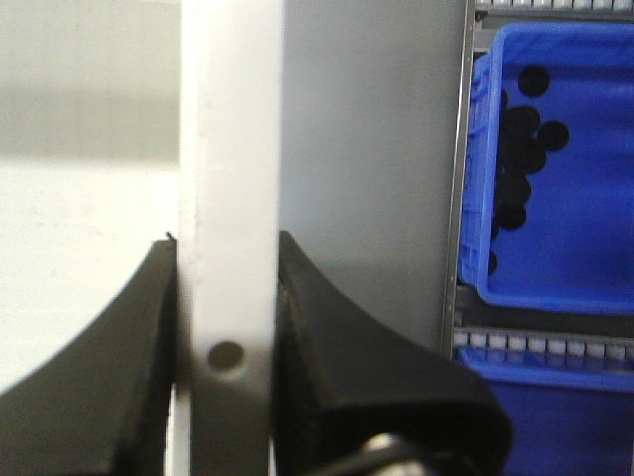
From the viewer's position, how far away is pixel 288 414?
8.3 cm

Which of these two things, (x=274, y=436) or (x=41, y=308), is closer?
(x=274, y=436)

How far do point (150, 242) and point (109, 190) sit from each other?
0.125ft

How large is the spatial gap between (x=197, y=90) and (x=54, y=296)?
9.64 inches

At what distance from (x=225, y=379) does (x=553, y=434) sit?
0.97m

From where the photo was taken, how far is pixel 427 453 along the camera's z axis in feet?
0.20

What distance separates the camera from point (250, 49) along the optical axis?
0.09 metres

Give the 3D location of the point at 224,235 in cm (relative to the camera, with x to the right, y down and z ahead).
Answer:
(-1.7, 0.3, 9.2)

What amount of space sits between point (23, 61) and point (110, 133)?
0.07 meters

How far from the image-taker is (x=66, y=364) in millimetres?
69

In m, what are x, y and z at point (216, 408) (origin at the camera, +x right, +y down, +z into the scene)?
(-0.018, 0.034, 0.089)

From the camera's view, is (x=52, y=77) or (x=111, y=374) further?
(x=52, y=77)

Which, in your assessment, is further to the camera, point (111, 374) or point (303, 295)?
point (303, 295)

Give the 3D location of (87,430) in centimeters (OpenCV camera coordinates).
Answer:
(-2.5, 2.3, 5.4)

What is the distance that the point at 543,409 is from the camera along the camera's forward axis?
877mm

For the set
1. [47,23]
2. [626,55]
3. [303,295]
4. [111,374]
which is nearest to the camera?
[111,374]

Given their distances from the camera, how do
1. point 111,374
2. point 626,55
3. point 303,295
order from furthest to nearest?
point 626,55 → point 303,295 → point 111,374

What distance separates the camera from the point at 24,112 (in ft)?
0.94

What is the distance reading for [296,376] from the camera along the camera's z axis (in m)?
0.07

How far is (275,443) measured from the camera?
0.09m

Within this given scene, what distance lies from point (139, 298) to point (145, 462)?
3.4 cm

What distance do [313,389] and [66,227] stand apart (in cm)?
26.7

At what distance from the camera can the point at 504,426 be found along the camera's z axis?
0.203ft
